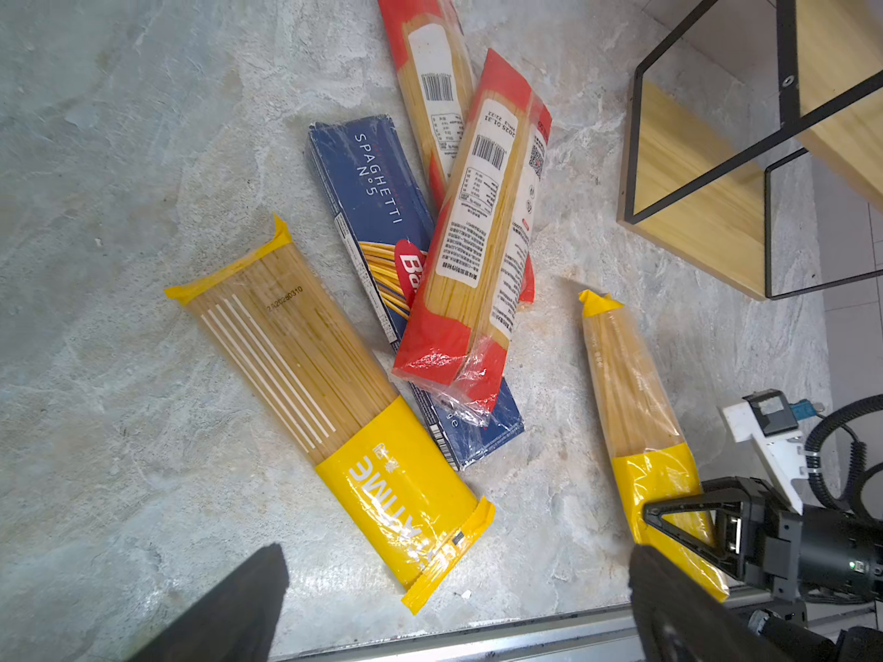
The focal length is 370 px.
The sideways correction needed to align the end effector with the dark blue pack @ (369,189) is 69 millimetres left.
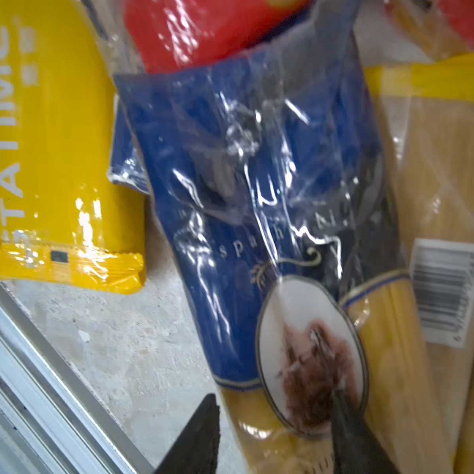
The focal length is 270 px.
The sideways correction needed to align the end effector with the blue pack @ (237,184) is 13 millimetres left.
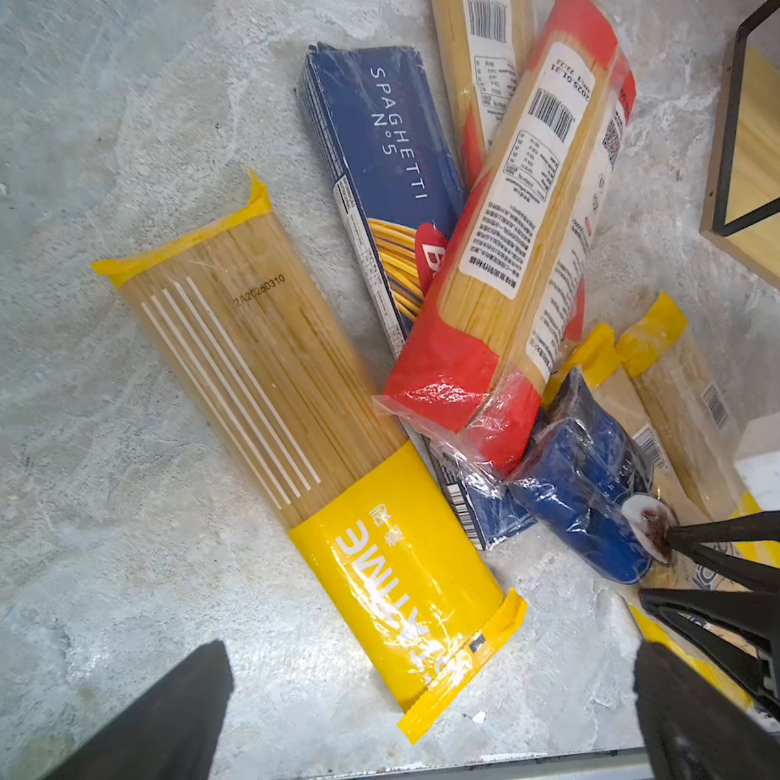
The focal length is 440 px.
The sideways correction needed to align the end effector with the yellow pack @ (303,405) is 65 millimetres left.
